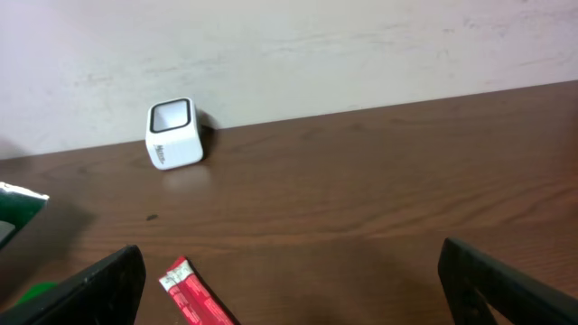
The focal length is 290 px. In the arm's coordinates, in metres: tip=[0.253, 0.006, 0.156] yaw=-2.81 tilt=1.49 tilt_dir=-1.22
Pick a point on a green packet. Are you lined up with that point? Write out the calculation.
Green packet: pixel (23, 202)
Where the gripper would land if lowered straight down: below the picture
Offset right in the picture ≈ -0.285 m
Offset up in the picture ≈ 0.169 m
Picture right, in the arm's axes = (cos(yaw), sin(yaw)) = (cos(-2.81), sin(-2.81)) = (-0.946, -0.326)
Picture up, in the arm's axes = (-sin(yaw), cos(yaw)) = (0.326, -0.946)
Move = offset right × picture right + offset up × picture up = -0.285 × (-0.946, -0.326) + 0.169 × (0.326, -0.946) = (0.325, -0.067) m
Target = tip + move = (0.253, 0.006) + (0.325, -0.067) = (0.578, -0.061) m
Length of the move = √(0.325² + (-0.067)²) = 0.332 m
Lined up (within 0.02 m)? 0.332 ≥ 0.02, so no
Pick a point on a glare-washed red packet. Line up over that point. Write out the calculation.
Glare-washed red packet: pixel (203, 311)
Where the gripper would land if lowered straight down: below the picture
Offset right in the picture ≈ -0.101 m
Offset up in the picture ≈ 0.092 m
Picture right, in the arm's axes = (cos(yaw), sin(yaw)) = (cos(-2.81), sin(-2.81)) = (-0.946, -0.326)
Picture up, in the arm's axes = (-sin(yaw), cos(yaw)) = (0.326, -0.946)
Move = offset right × picture right + offset up × picture up = -0.101 × (-0.946, -0.326) + 0.092 × (0.326, -0.946) = (0.126, -0.054) m
Target = tip + move = (0.253, 0.006) + (0.126, -0.054) = (0.379, -0.048) m
Length of the move = √(0.126² + (-0.054)²) = 0.137 m
Lined up already (within 0.02 m)? 0.137 ≥ 0.02, so no
